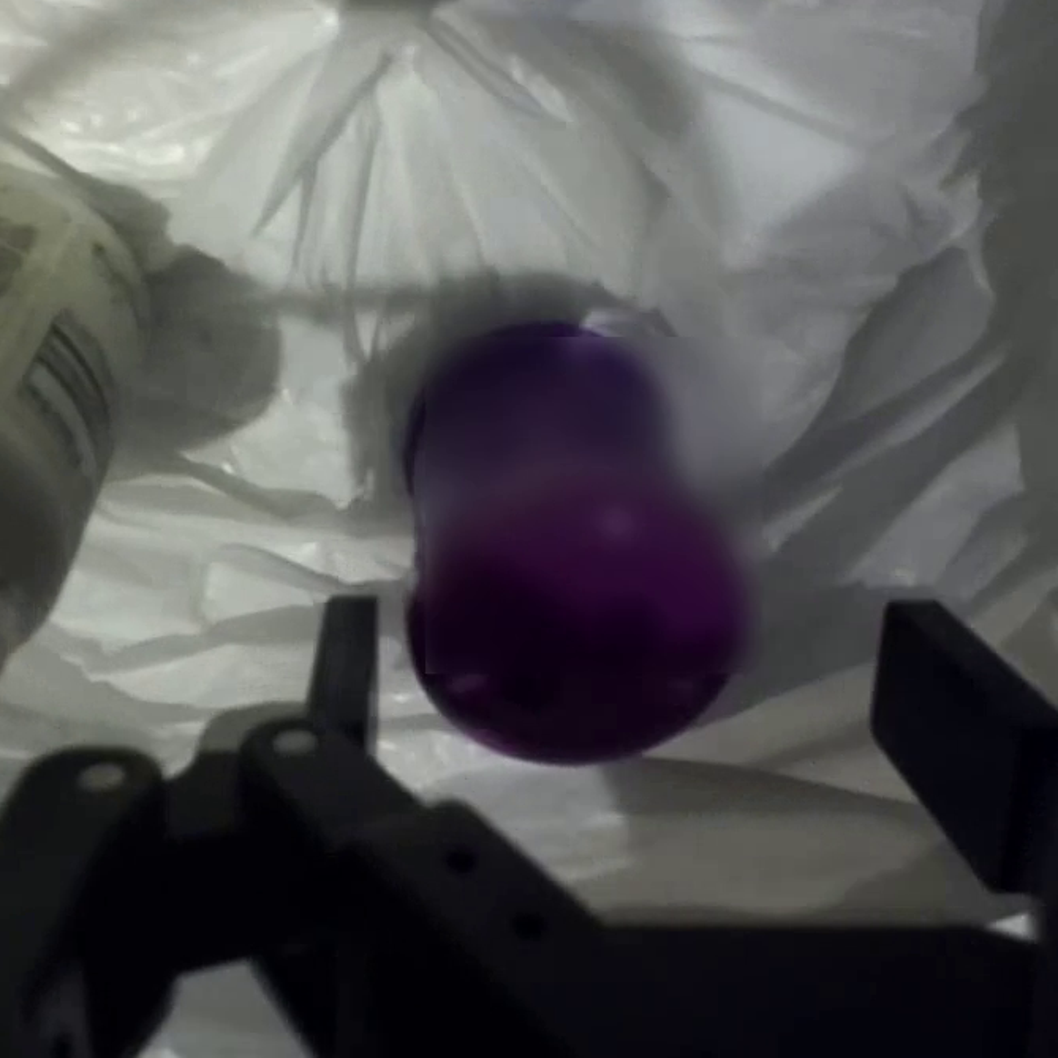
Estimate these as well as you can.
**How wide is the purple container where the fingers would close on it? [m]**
0.040 meters

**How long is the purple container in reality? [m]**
0.067 meters

